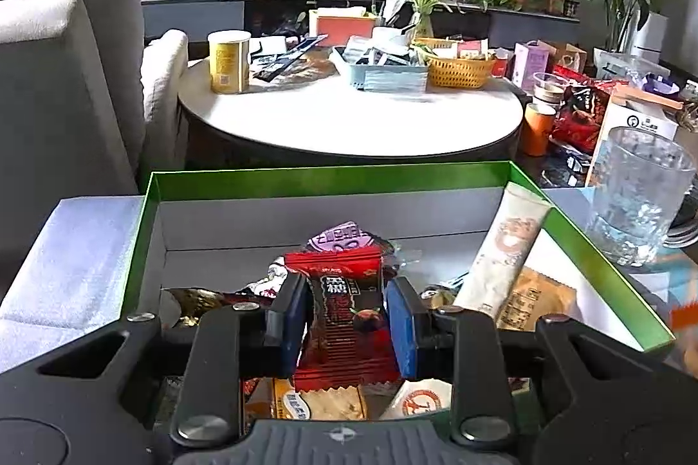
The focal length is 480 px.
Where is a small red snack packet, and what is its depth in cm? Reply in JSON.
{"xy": [348, 349], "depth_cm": 13.7}
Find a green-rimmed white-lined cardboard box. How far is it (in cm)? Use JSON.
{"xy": [212, 230], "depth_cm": 34.7}
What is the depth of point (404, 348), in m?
0.102
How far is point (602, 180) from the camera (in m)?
0.372
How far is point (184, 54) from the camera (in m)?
1.002
